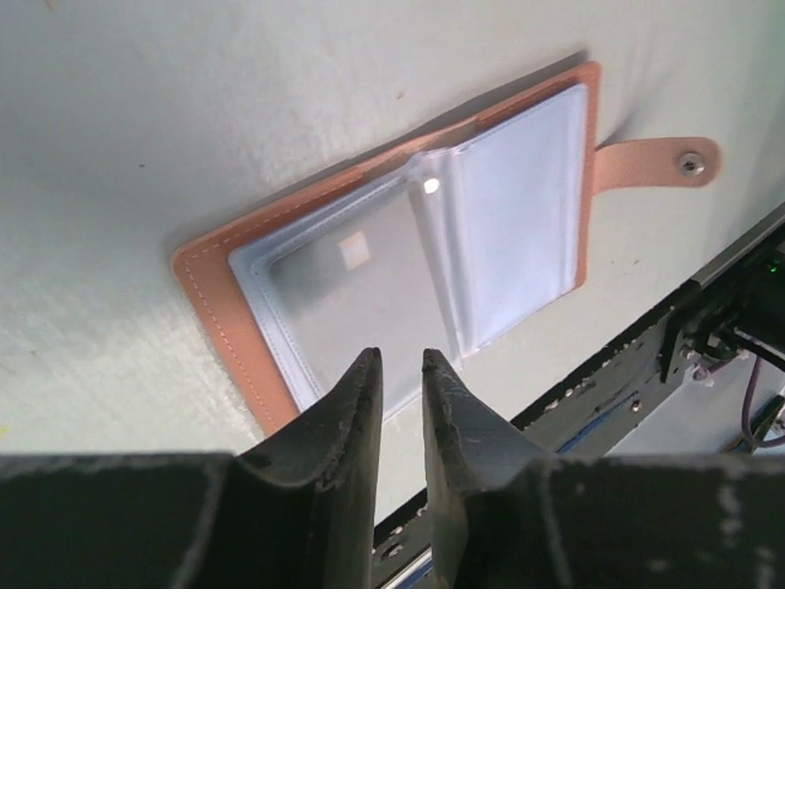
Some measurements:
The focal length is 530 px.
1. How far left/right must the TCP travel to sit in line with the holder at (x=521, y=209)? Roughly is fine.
right: 45 mm
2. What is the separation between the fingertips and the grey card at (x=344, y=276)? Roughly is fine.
37 mm
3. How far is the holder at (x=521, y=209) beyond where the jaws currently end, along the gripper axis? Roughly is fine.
70 mm
